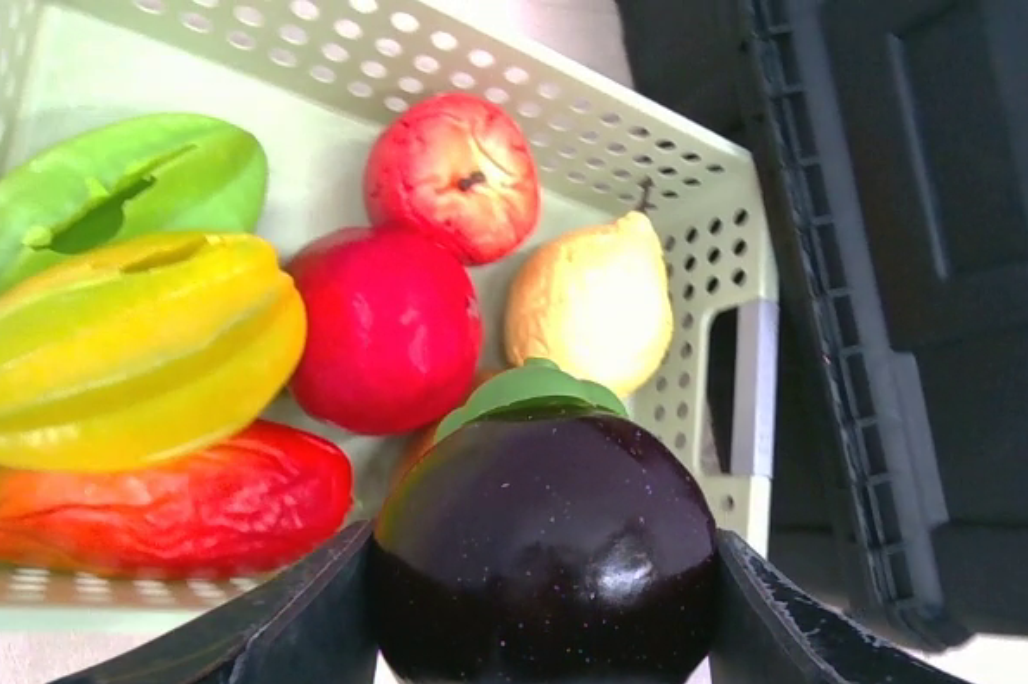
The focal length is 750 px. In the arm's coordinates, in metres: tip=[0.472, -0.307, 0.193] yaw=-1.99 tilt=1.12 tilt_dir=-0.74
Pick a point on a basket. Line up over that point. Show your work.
Basket: pixel (7, 73)
Going straight down, the gripper lands at: (548, 541)
Error right in the picture ≈ -0.111 m
Error up in the picture ≈ 0.139 m
Picture right, in the arm's axes = (cos(yaw), sin(yaw)) = (cos(-1.99), sin(-1.99)) = (-0.407, -0.913)
Picture up, in the arm's axes = (-sin(yaw), cos(yaw)) = (0.913, -0.407)
Move = error right × picture right + error up × picture up = -0.111 × (-0.407, -0.913) + 0.139 × (0.913, -0.407) = (0.172, 0.045) m
Target = tip + move = (0.472, -0.307) + (0.172, 0.045) = (0.644, -0.262) m
Distance to move = √(0.172² + 0.045²) = 0.178 m
Lined up before moving (within 0.02 m)? 0.178 ≥ 0.02, so no
